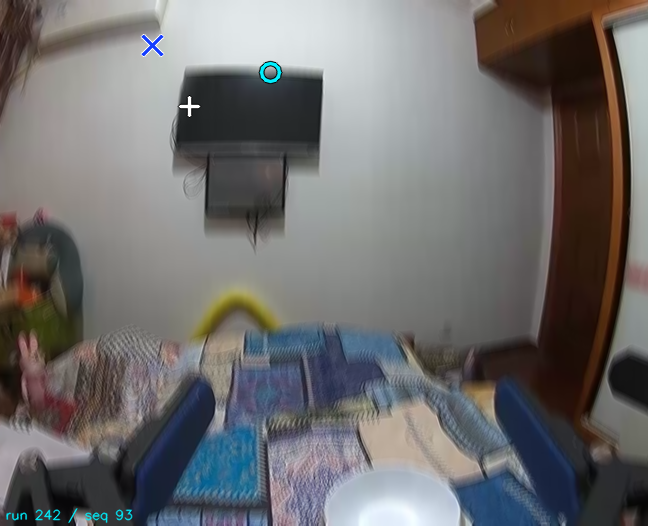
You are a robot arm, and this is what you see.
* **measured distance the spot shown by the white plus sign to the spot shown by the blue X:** 0.5 m
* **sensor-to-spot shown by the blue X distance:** 1.4 m
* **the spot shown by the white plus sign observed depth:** 1.5 m
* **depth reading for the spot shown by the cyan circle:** 1.5 m
